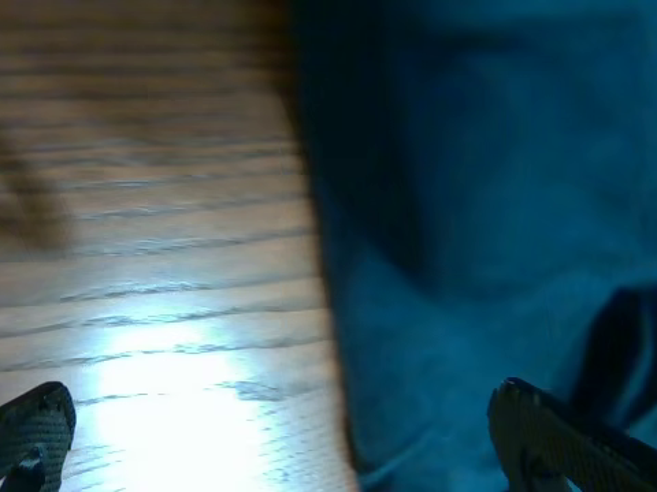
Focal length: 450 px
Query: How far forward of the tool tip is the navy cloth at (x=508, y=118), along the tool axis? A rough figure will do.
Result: About 0.09 m.
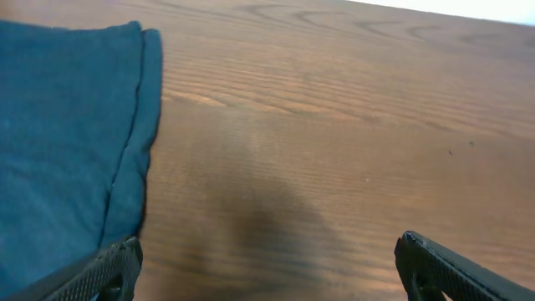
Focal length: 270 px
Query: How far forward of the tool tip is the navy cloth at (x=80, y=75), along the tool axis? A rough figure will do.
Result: About 0.23 m.
